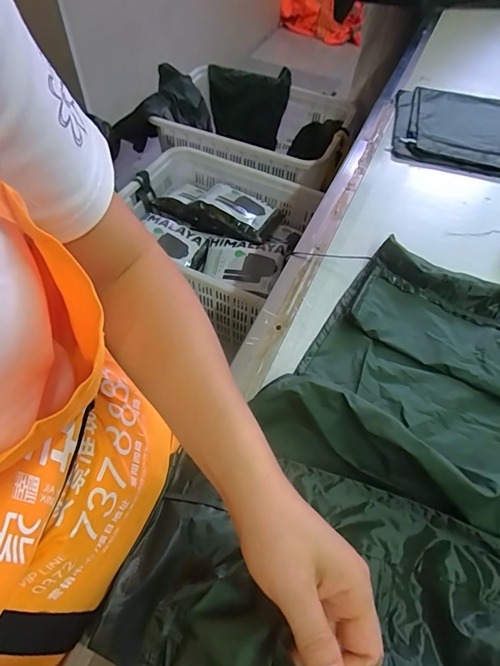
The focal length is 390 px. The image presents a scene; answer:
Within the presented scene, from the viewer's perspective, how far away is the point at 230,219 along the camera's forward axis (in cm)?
139.7

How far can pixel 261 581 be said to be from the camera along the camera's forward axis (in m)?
0.20

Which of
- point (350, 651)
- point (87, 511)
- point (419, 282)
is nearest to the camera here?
point (350, 651)

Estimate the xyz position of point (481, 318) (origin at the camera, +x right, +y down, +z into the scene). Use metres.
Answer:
(0.336, -0.020, 0.573)

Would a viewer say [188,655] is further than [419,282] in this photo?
No

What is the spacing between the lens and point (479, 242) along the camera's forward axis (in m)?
0.70

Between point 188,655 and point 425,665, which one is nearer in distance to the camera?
point 188,655

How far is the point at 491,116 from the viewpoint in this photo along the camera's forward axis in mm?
954

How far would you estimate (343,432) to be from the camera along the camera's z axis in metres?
0.41

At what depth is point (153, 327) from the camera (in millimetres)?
287

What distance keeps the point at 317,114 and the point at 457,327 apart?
162.9 centimetres

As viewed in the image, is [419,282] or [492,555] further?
[419,282]

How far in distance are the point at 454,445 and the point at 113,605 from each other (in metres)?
0.40

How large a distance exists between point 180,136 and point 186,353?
1642 millimetres

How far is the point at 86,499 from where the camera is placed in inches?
11.30

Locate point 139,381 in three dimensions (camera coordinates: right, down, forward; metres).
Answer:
(-0.084, 0.038, 0.297)

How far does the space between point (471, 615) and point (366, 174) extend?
737 millimetres

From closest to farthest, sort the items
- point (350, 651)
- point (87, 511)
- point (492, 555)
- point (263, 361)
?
point (350, 651) → point (87, 511) → point (492, 555) → point (263, 361)

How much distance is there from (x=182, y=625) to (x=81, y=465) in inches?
5.23

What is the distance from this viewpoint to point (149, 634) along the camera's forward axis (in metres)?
0.23

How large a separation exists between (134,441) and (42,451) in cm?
10.5

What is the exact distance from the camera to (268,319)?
0.56m

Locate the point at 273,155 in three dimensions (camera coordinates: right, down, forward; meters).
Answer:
(0.090, -0.683, 1.570)
